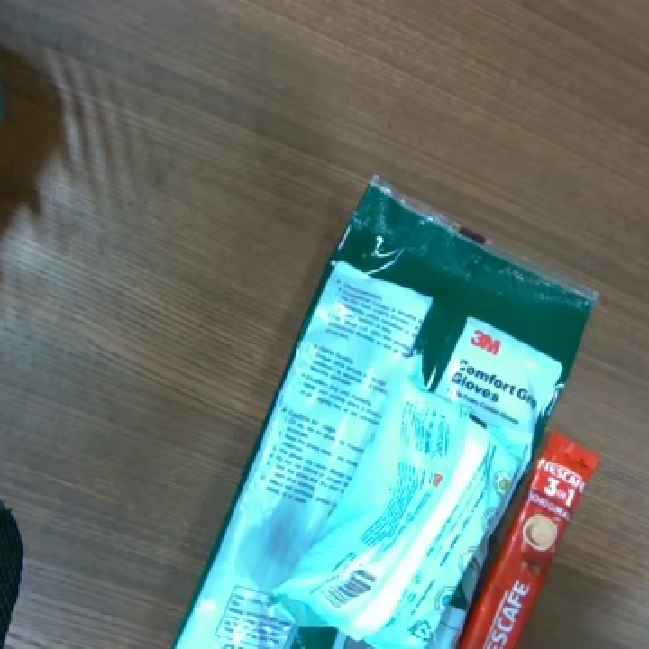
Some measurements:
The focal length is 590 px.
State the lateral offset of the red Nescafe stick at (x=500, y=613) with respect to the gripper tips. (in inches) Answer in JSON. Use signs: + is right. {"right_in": 2.9}
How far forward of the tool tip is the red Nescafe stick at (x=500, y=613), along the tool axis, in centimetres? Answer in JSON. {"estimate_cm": 12.2}
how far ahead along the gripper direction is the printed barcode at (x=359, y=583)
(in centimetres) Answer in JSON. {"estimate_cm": 9.8}
